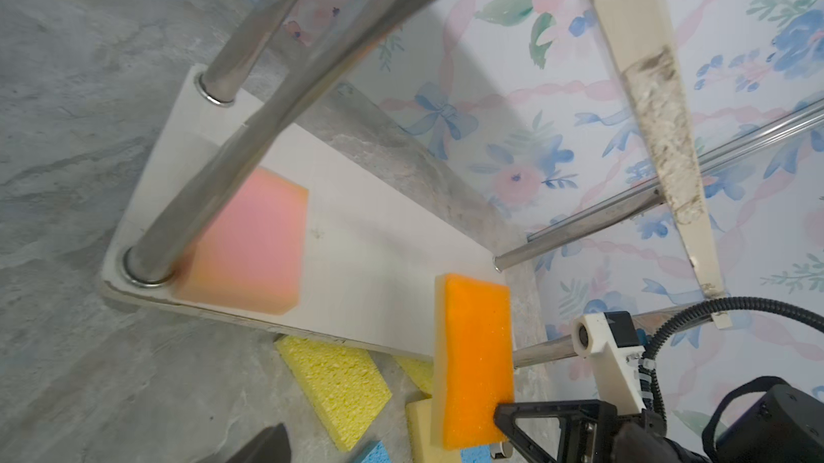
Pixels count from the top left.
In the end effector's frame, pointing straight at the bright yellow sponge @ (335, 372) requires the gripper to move down.
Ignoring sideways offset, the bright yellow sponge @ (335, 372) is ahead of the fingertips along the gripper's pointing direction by 19.0 cm.
